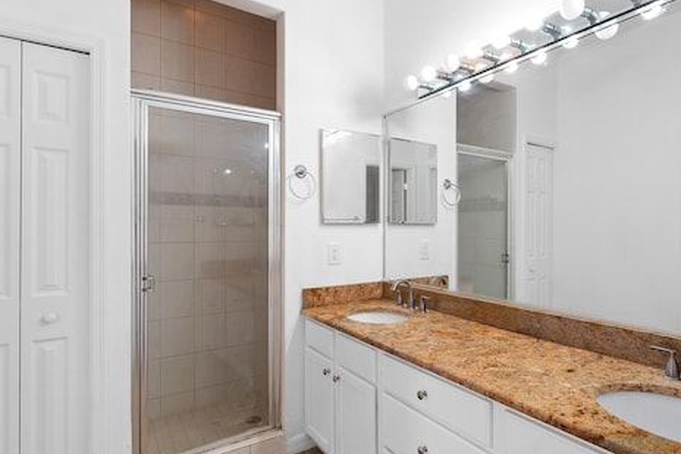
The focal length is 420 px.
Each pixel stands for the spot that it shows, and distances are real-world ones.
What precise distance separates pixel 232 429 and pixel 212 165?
4.71 feet

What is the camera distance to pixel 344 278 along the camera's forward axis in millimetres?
2520

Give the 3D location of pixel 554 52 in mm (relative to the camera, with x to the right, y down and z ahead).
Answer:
(879, -717, 1613)

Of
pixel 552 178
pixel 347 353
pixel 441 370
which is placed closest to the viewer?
pixel 441 370

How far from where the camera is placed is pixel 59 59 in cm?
192

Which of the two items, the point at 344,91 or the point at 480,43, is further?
the point at 344,91

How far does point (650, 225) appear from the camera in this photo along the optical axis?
50.8 inches

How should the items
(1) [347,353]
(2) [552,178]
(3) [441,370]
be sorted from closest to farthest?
(3) [441,370] < (2) [552,178] < (1) [347,353]

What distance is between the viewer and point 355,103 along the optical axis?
2581 mm

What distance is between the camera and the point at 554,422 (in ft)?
3.10

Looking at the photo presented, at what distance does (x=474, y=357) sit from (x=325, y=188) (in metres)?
1.37

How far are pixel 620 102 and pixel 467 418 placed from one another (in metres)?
1.21

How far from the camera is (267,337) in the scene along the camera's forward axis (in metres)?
2.40

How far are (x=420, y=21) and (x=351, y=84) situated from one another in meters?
0.54

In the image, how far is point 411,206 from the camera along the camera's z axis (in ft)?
8.11

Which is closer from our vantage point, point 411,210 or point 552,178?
point 552,178

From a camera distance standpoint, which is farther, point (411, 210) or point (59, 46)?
point (411, 210)

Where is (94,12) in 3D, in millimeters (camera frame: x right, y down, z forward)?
(-1038, -920, 1947)

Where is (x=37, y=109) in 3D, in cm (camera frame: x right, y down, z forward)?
(-123, -48, 189)

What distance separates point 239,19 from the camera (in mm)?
3039

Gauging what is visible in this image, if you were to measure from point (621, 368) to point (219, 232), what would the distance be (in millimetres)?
1984

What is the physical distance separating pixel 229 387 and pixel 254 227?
36.1 inches

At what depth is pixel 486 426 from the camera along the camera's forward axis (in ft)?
3.81
